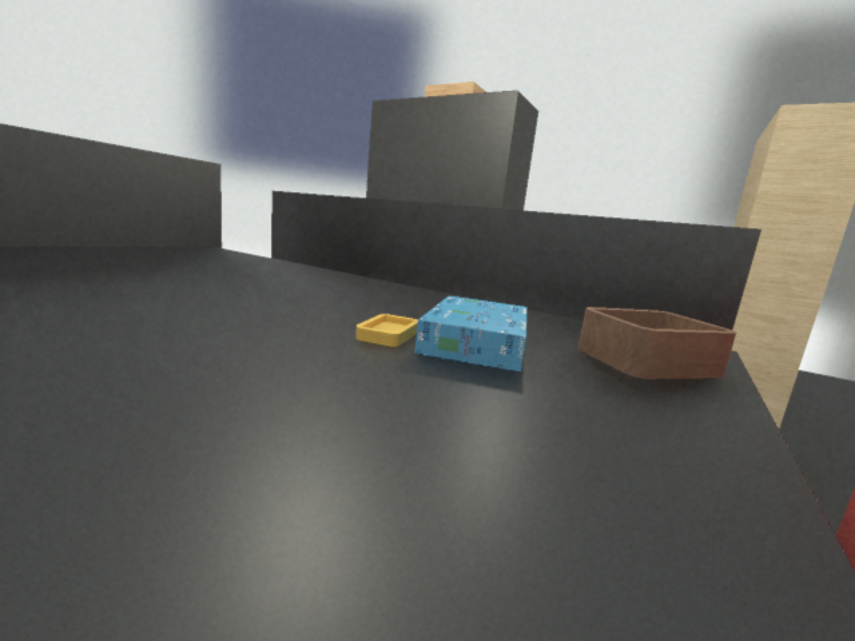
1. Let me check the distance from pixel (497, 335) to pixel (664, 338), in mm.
164
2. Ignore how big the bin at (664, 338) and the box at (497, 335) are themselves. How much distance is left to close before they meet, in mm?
65
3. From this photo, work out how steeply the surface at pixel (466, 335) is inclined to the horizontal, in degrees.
89
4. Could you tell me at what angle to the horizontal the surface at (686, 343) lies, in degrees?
90
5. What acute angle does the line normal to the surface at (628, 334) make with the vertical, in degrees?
90
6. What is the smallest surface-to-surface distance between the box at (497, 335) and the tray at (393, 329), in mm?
17
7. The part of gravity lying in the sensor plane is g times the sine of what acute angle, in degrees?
77
